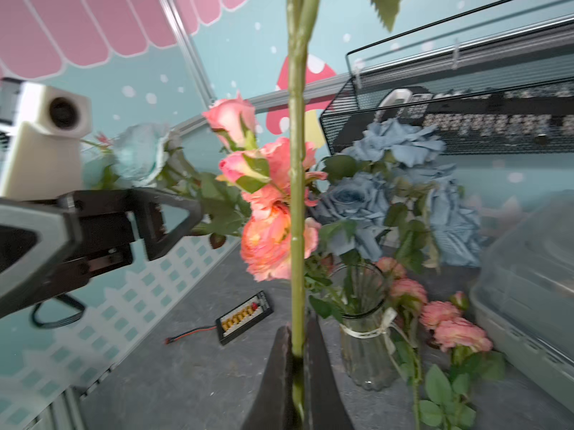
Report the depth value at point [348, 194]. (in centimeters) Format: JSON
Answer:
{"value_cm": 27.8}
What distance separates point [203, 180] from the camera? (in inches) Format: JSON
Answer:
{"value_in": 9.9}
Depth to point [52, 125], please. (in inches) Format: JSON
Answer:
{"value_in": 6.8}
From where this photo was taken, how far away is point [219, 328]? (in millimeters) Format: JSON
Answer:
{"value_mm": 625}
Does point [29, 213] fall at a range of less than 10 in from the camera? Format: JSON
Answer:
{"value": true}
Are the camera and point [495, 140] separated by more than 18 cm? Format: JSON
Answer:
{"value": true}
